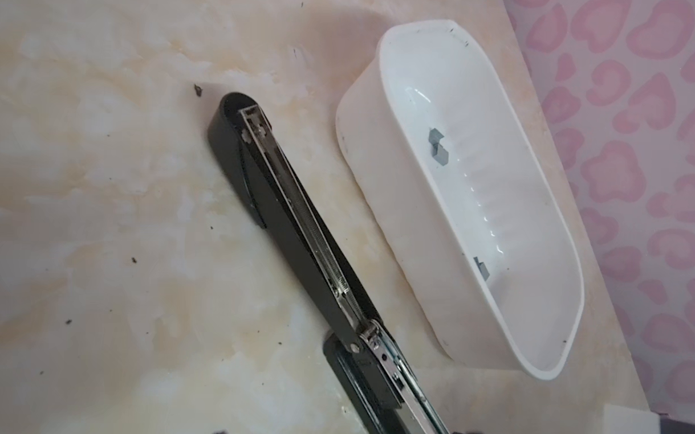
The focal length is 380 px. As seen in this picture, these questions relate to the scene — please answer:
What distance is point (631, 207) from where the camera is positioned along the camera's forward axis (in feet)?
1.914

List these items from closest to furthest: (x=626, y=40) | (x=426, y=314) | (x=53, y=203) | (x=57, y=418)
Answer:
(x=57, y=418) < (x=53, y=203) < (x=426, y=314) < (x=626, y=40)

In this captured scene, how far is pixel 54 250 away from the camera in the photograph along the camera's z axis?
0.157 metres

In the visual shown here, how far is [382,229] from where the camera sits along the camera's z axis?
0.277m

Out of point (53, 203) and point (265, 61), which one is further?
point (265, 61)

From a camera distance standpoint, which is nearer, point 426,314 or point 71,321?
point 71,321

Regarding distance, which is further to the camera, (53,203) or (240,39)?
(240,39)

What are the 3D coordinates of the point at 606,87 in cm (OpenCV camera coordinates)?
(39.0, -18.2, 58.9)

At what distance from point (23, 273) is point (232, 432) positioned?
108mm

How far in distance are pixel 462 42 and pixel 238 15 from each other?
0.179 metres

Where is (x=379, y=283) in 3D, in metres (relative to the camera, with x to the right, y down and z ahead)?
(0.022, 0.045, 0.268)

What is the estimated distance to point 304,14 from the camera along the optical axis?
0.302 m

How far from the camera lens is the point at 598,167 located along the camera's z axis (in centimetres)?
60.8

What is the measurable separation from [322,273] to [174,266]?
0.073 metres

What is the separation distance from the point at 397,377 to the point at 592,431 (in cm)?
33.2

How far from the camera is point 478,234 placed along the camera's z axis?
0.367 meters

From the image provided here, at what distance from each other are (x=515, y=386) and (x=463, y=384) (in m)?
0.078

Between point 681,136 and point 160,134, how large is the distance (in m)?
0.654

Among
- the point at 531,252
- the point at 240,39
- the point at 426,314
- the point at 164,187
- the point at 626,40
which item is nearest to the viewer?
the point at 164,187

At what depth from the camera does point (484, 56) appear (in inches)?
13.00

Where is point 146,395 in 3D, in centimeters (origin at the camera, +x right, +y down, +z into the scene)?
(-8.7, 7.2, 16.1)

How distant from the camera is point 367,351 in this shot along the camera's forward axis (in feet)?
0.683

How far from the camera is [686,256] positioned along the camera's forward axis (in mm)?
546
